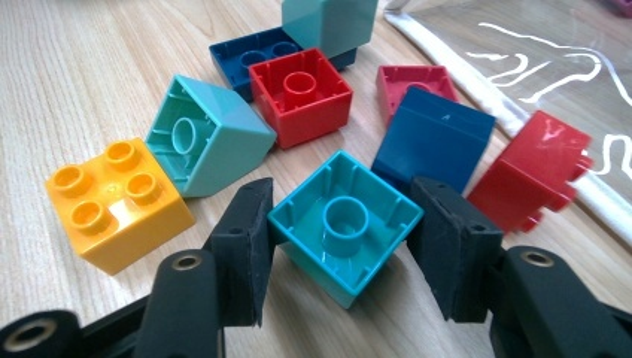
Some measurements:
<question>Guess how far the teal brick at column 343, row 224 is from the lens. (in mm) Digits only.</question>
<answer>94</answer>
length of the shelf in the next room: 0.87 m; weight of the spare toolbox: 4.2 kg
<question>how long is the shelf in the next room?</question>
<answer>0.87 m</answer>
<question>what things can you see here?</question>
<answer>there are toy building blocks in teal, yellow, red, pinkish red and dark blue, a clear plastic bag, and black gripper fingers on a wood-grain surface.</answer>
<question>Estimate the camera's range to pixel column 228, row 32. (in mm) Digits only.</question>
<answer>182</answer>
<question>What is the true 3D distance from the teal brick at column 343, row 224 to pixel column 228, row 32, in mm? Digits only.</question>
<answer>143</answer>
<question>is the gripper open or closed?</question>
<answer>closed around a teal block</answer>
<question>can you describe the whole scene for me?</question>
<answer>a bunch of colorful toy building blocks is scattered on a light wood-grain surface, some of them tipped over. two black gripper fingers reach in from the bottom of the view, on either side of one of the blocks. a clear plastic bag with white markings lies in the upper right.</answer>
